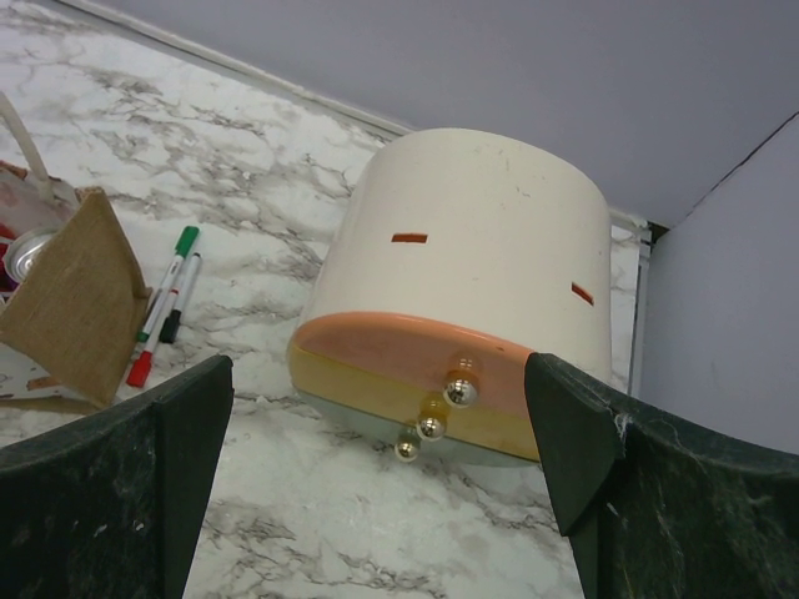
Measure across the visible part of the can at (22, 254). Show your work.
Physical size: about 4.3 cm
Edge pixels: (8, 275), (40, 229)
Size in pixels = sqrt((40 - 8)^2 + (275 - 229)^2) = 56 px
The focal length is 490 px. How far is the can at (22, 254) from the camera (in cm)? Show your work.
Depth = focal length * physical size / size in pixels = 490 * 4.3 / 56 = 37.6 cm
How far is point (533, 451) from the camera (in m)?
0.384
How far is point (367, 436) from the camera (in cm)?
48.1
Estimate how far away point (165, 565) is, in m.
0.103
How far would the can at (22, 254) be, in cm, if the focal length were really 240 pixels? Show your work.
Depth = focal length * physical size / size in pixels = 240 * 4.3 / 56 = 18.4 cm
